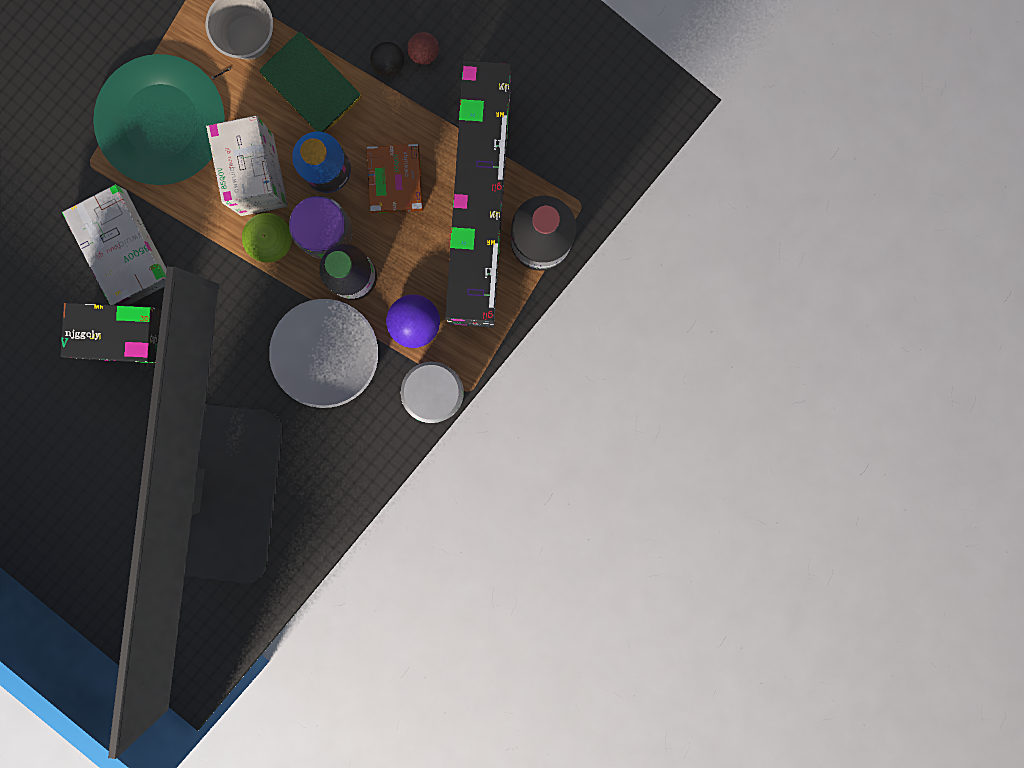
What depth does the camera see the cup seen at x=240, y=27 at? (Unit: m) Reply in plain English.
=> About 2.45 metres.
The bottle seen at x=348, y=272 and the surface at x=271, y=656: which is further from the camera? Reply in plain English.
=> It's the surface at x=271, y=656.
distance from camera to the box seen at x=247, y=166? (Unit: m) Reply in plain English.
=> I'd estimate 2.28 metres.
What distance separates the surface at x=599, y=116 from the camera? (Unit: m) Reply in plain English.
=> It's roughly 2.46 metres from the lens.
